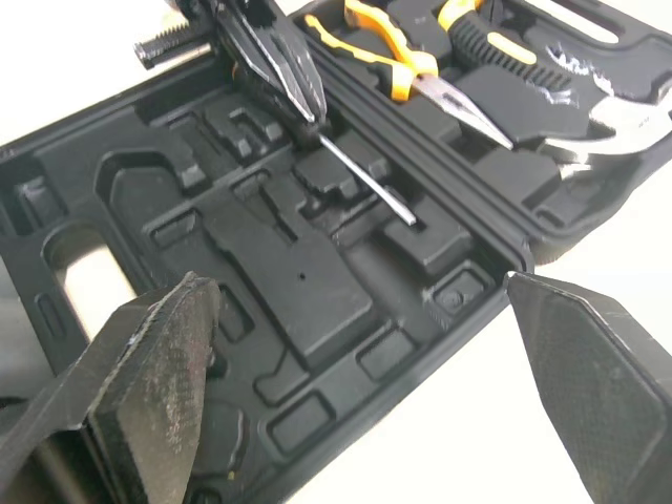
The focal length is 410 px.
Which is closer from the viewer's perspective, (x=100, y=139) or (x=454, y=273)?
(x=454, y=273)

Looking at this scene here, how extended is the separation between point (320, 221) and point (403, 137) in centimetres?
6.6

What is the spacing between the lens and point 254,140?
0.241m

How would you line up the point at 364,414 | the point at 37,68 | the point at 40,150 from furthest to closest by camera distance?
the point at 37,68
the point at 40,150
the point at 364,414

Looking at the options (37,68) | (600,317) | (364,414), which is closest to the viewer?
(600,317)

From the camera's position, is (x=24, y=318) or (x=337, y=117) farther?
(x=337, y=117)

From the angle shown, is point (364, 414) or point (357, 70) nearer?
point (364, 414)

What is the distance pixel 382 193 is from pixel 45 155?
0.622 ft

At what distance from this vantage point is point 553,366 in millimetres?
80

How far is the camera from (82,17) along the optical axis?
0.332 metres

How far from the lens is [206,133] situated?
0.246m

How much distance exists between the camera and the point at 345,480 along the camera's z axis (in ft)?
0.534

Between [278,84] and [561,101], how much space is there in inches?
6.40

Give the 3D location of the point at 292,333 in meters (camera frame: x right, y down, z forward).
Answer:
(-0.019, 0.036, 0.179)

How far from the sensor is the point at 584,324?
70 mm

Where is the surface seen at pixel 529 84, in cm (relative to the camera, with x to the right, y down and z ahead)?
(11.5, -9.9, 24.3)

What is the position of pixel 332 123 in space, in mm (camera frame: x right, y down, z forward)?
(-3, -75, 242)

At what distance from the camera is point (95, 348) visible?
6.2 centimetres

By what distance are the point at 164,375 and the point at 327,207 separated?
0.159m

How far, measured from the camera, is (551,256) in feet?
0.641

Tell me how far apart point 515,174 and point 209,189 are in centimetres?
16.3

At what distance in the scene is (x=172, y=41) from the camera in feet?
0.736

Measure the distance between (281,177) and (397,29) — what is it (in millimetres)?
134
